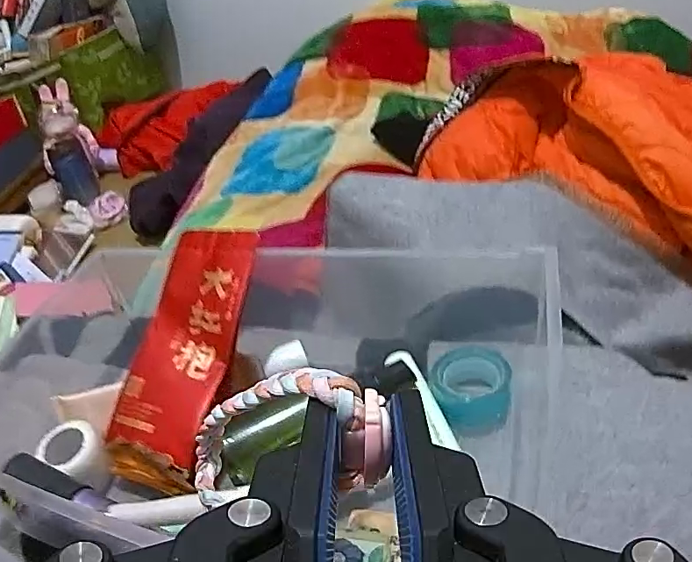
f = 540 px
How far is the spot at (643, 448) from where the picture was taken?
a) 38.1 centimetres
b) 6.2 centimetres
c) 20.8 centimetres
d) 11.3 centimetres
c)
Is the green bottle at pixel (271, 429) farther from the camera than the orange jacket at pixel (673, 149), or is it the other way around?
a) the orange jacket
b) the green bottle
a)
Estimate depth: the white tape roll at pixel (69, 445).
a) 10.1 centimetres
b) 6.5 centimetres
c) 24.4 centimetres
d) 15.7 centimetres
c)
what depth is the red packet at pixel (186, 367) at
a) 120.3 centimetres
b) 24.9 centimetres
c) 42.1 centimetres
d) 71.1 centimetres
b)
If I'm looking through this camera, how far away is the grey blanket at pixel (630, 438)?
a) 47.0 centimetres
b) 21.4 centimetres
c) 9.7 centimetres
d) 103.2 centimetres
b)
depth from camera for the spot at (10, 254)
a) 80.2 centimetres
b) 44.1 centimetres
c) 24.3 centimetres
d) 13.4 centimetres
a)
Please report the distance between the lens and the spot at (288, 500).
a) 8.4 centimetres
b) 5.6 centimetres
a)
